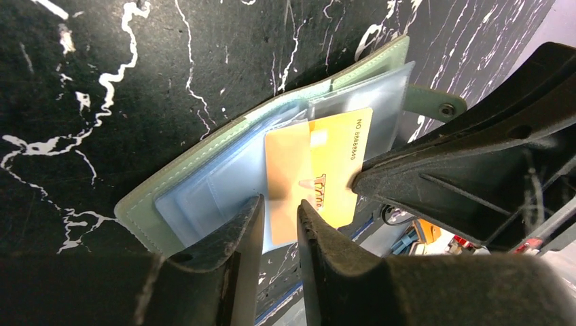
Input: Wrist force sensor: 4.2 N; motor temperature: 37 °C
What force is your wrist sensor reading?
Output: My wrist force sensor reads 4.2 N.
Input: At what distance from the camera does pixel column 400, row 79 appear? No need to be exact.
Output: About 6 in.
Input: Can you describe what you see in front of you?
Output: I see an open holder with clear, bluish sleeves, and an orange-tan card lying at it. Dark gripper fingers reach in from the bottom and right, around the card. Some colorful clutter is partly visible toward the lower right.
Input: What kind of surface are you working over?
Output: A black marble-patterned surface with white veins
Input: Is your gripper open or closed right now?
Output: At least partly open
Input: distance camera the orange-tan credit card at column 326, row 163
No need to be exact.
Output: About 6 in.
